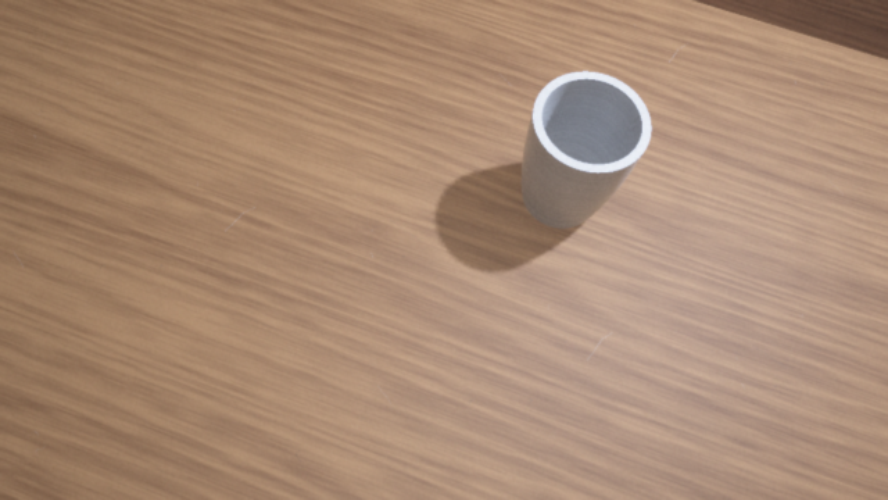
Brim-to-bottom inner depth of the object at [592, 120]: 78 millimeters
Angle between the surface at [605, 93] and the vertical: 0°
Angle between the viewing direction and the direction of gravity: 24°
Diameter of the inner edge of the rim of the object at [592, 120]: 54 millimeters
